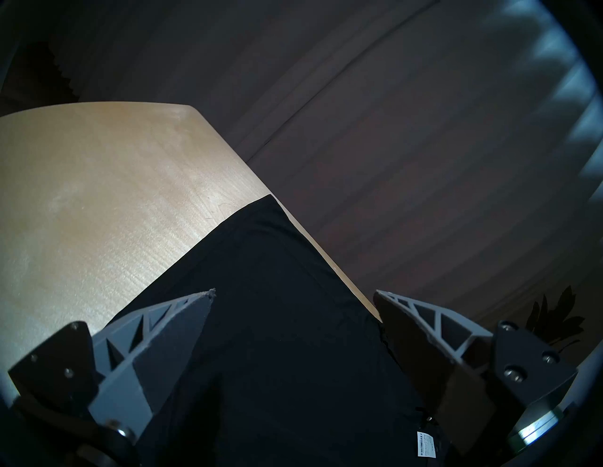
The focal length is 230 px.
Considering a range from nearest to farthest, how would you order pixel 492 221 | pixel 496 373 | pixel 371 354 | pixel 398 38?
pixel 496 373 → pixel 371 354 → pixel 398 38 → pixel 492 221

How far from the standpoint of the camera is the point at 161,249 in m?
0.224

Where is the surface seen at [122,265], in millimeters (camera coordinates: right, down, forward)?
(-152, 29, 182)

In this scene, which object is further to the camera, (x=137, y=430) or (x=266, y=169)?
(x=266, y=169)

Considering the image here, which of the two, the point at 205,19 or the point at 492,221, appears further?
the point at 492,221

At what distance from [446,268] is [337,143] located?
0.819 meters

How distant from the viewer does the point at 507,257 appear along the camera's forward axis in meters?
1.018

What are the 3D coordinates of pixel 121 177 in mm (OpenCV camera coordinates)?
(-193, -60, 229)

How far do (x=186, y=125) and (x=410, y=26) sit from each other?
3.112ft

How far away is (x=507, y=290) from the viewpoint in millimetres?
1089

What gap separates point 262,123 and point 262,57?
0.266m

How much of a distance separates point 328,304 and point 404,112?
859mm

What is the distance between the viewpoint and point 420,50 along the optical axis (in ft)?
2.512

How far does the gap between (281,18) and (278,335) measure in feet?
3.583

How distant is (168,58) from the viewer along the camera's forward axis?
34.87 inches

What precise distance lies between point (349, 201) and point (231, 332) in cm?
91.9

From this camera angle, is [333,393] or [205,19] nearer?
[333,393]

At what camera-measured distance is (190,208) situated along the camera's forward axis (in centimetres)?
29.2

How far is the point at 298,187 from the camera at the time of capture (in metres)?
1.067

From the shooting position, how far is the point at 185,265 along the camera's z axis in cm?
23.4

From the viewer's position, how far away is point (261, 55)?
84.6 cm

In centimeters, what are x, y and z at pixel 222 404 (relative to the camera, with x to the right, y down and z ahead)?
(-6.4, 14.8, 17.7)

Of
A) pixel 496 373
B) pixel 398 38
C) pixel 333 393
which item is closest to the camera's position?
pixel 496 373
